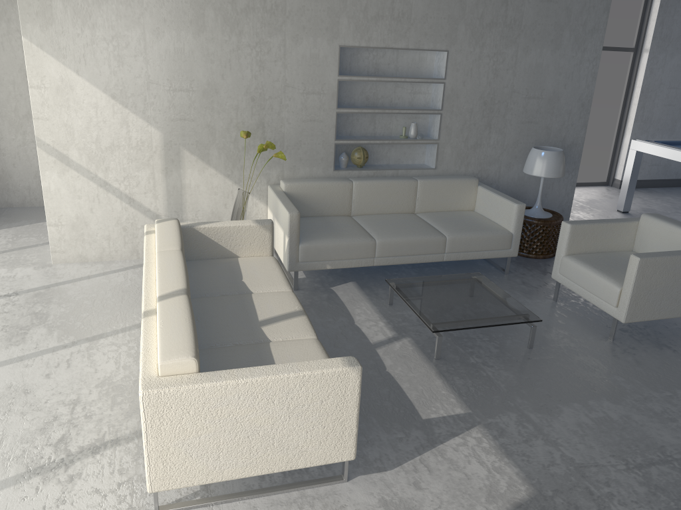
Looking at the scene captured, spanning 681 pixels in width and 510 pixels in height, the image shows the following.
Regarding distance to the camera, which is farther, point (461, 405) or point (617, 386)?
point (617, 386)

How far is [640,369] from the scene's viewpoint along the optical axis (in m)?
3.46

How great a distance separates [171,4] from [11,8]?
2.11 meters

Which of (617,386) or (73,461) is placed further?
(617,386)

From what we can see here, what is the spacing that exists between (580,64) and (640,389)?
10.3ft

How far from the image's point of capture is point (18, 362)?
10.5 feet

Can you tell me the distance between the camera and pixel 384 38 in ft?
15.2

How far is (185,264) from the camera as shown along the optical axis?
2.92 m

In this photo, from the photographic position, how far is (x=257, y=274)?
11.6ft

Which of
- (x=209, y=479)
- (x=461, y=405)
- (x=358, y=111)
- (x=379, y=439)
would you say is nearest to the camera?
(x=209, y=479)

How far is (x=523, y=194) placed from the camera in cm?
552

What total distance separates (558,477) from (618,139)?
6.40 metres

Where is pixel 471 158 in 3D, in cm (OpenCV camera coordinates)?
(116, -86, 523)

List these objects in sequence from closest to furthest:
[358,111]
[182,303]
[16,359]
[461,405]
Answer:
[182,303] → [461,405] → [16,359] → [358,111]

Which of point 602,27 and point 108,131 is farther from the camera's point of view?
point 602,27

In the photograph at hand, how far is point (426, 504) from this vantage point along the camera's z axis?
2.37 metres

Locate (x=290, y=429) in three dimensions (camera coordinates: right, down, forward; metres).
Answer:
(-0.19, 0.66, 2.23)

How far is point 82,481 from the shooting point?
240 cm

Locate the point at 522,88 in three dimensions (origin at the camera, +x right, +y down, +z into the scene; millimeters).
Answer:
(1582, -1449, 5129)

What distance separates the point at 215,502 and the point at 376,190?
3014 millimetres

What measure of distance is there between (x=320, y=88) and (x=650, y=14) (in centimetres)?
499

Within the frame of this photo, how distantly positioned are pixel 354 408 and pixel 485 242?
261 cm

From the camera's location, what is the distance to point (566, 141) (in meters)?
5.45
